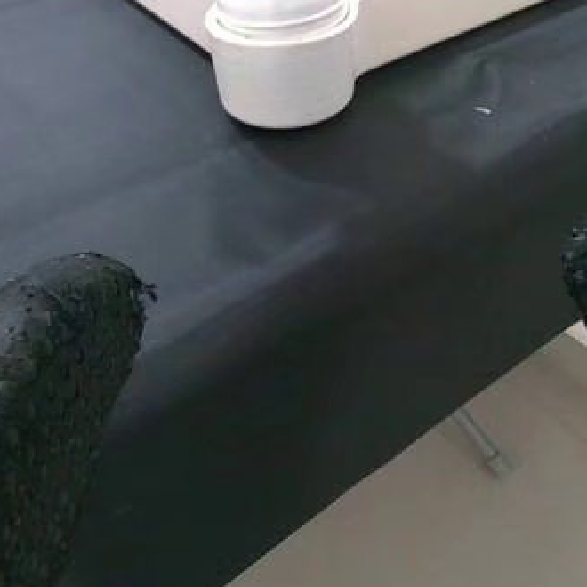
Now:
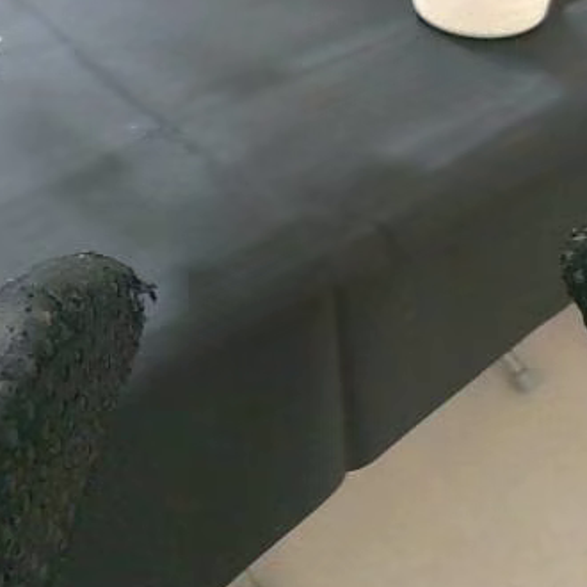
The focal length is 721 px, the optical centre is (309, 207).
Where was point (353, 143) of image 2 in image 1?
hidden
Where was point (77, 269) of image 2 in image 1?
on the gripper
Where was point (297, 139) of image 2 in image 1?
hidden
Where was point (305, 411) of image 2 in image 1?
out of view
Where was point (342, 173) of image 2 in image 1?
hidden
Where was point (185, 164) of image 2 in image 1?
out of view
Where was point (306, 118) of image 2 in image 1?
hidden
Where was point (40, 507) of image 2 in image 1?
on the gripper
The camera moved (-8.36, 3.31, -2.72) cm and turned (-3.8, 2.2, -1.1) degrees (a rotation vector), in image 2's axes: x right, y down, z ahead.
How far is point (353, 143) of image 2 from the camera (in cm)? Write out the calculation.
In image 1: hidden, so can't triangulate
Depth by eye ≈ 22.5 cm
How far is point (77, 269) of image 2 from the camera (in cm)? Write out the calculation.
In image 1: it moves with the camera, so can't triangulate
Depth by eye ≈ 8.8 cm
